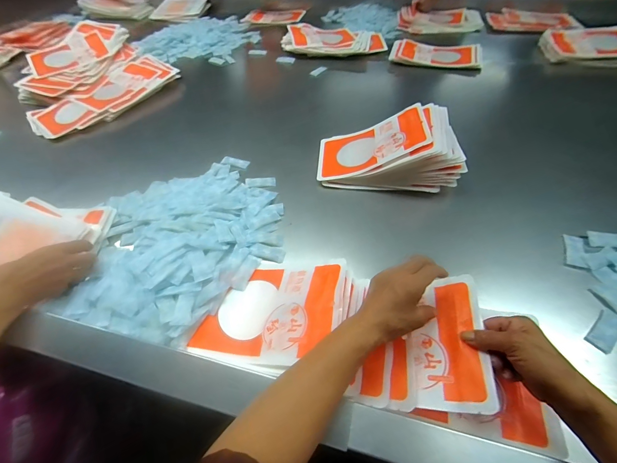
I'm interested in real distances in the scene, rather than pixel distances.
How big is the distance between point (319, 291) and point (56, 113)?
0.993 metres

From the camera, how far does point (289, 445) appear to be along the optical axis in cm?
26.6

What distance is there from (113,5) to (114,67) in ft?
2.675

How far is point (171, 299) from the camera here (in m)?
0.470

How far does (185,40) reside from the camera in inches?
46.10

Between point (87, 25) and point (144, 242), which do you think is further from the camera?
point (87, 25)

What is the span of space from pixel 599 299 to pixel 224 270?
598 mm

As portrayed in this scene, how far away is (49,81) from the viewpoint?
937 mm

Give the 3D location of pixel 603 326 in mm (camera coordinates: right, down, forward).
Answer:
(426, 137, 421)

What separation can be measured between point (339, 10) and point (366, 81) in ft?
1.609

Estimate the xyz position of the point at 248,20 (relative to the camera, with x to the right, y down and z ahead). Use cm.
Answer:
(-27.8, -97.3, 134.2)

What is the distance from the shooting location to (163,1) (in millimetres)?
1453

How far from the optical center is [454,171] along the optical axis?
55.6 cm

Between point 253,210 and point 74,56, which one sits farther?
point 74,56

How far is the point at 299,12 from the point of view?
4.525 ft

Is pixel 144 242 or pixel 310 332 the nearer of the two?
pixel 310 332

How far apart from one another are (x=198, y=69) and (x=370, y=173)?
0.811 metres

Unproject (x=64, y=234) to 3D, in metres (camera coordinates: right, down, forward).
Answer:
(-0.459, 0.006, 0.547)

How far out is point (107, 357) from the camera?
371mm

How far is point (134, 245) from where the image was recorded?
557mm

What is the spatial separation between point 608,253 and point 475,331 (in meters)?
0.353

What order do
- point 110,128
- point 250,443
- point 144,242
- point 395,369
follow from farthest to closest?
point 110,128 → point 144,242 → point 395,369 → point 250,443

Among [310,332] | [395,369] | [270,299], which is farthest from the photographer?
[270,299]
